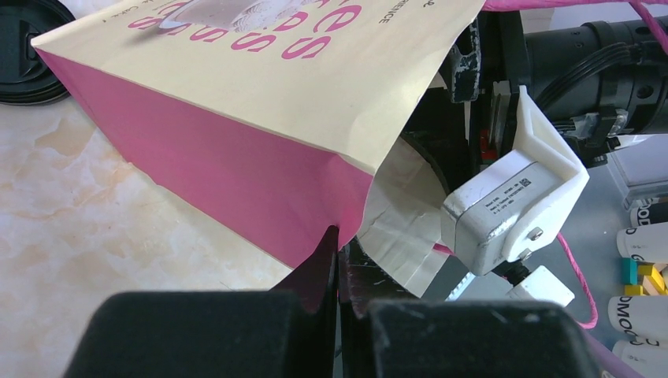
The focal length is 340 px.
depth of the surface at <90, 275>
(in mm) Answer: 273
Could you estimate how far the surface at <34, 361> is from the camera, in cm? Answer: 24.9
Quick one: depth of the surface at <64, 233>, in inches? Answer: 10.6
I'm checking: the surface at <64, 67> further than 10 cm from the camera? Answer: yes
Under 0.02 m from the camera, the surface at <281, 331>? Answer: no
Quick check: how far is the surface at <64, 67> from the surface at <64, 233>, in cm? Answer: 13.4
